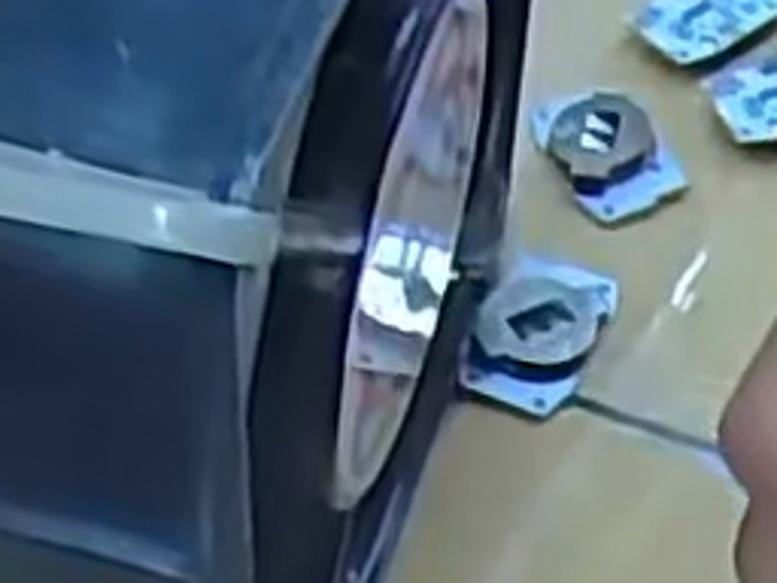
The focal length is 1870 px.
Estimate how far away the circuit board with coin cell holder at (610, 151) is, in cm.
30.8
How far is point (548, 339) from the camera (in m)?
0.283
